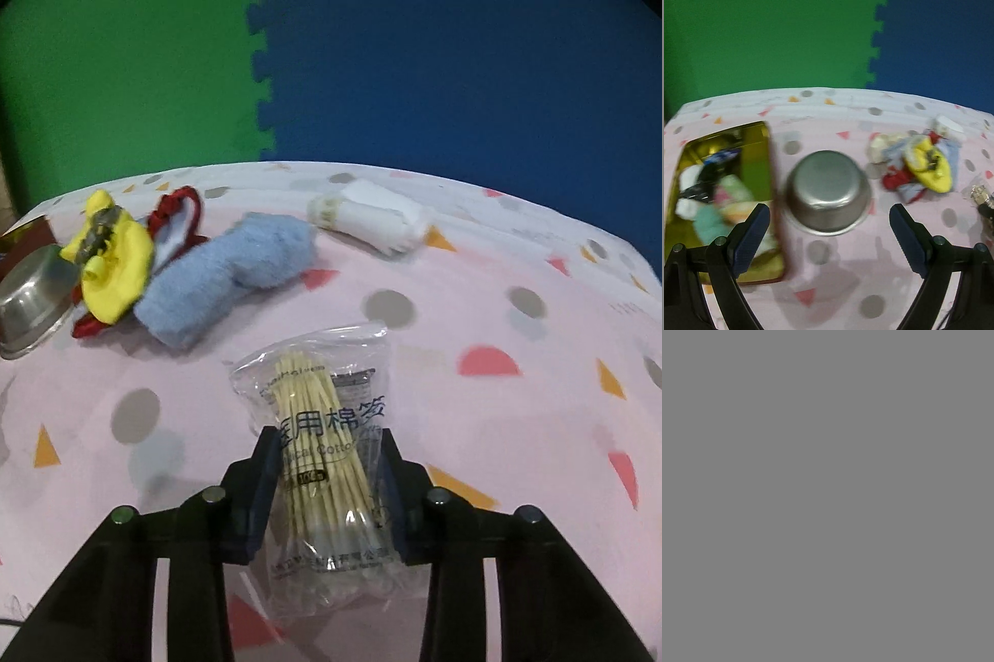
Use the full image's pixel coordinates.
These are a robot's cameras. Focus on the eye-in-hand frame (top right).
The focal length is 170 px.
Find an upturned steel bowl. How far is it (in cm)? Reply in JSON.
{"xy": [828, 190], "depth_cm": 19.5}
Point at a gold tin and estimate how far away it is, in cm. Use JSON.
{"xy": [754, 162], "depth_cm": 26.4}
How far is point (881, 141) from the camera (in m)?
0.28
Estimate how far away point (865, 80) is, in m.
0.42
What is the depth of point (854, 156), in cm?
28.1
